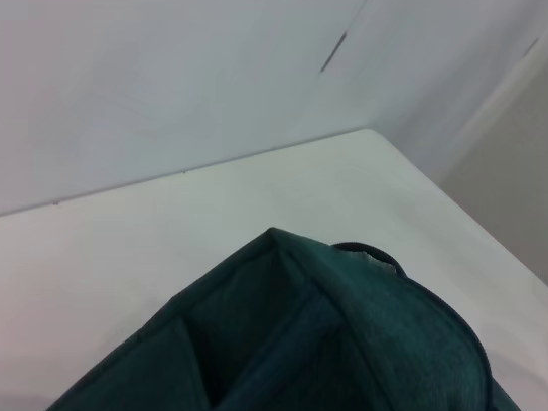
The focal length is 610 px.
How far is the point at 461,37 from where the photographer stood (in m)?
0.79

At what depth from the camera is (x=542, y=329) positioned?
0.69 m

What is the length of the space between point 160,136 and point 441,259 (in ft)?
1.19

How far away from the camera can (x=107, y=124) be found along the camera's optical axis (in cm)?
41.2

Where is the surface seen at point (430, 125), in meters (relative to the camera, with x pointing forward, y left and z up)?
(1.048, -0.268, 0.137)

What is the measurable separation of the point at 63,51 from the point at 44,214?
0.464 feet

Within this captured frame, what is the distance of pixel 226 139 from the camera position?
552 millimetres

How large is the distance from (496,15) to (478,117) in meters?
0.49

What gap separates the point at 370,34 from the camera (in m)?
0.59

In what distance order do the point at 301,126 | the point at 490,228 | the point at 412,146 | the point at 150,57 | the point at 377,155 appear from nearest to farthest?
the point at 150,57 → the point at 301,126 → the point at 377,155 → the point at 412,146 → the point at 490,228

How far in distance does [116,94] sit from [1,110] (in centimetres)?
7.6

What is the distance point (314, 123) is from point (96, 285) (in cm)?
33.9

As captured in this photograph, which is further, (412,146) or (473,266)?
(412,146)

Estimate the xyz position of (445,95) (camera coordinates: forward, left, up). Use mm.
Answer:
(963, -269, 173)

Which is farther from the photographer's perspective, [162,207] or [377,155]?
[377,155]

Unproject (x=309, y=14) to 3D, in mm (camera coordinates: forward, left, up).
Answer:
(482, -28, 150)

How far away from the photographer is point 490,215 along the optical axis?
155.5 centimetres

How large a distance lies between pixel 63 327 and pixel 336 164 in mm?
407

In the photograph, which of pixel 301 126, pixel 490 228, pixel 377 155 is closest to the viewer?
pixel 301 126

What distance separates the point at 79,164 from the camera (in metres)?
0.43

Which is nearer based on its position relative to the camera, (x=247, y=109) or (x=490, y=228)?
(x=247, y=109)

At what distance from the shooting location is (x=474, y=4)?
72.8 cm

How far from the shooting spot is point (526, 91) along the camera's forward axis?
1426 mm
